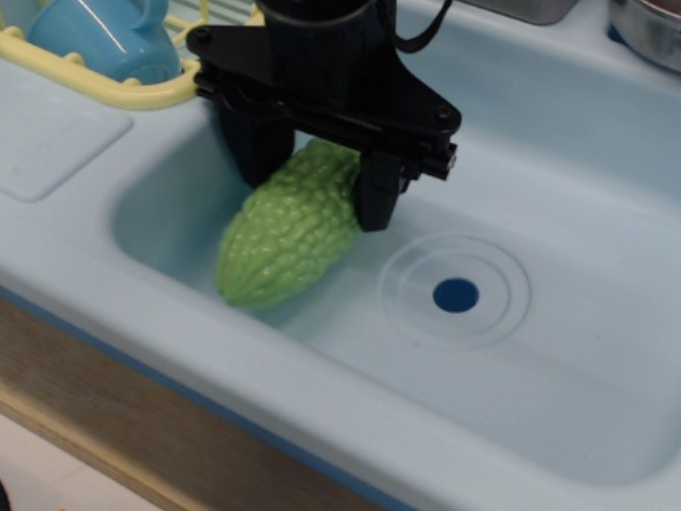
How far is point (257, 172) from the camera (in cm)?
37.9
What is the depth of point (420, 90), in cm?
33.6
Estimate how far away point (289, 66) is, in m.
0.324
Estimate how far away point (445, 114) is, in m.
0.330
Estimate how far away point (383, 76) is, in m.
0.339
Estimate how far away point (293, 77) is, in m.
0.328
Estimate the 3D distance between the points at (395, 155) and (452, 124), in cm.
2.4
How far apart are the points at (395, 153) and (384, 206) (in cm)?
3.0
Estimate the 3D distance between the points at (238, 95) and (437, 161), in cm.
7.5
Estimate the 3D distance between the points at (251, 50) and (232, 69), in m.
0.013
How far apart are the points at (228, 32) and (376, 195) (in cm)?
7.8
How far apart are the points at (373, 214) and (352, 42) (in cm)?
7.8
